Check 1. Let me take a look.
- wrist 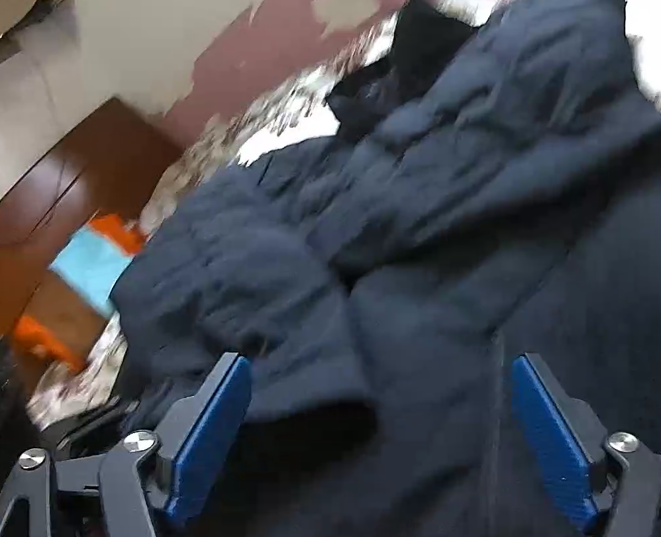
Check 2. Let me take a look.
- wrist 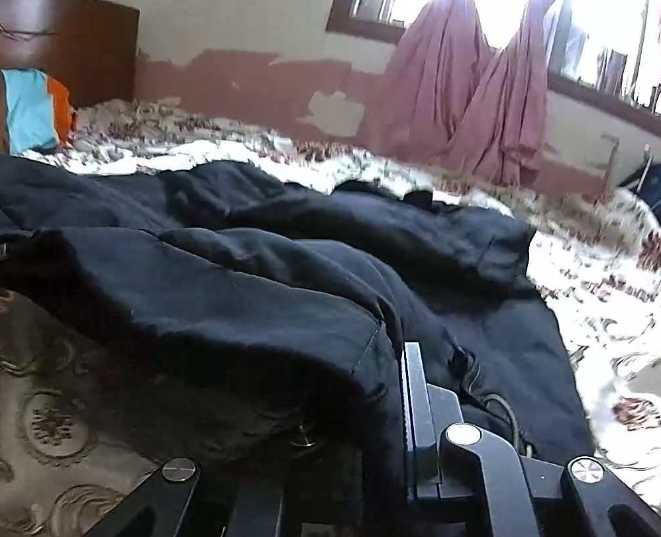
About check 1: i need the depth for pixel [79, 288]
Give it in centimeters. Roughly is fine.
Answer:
104cm
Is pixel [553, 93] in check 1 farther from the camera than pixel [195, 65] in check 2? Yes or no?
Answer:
no
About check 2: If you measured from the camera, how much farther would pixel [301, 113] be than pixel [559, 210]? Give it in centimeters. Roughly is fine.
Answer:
27cm
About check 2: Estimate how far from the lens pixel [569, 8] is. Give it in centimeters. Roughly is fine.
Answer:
119cm
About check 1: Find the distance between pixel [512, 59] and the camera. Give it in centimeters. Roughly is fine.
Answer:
23cm
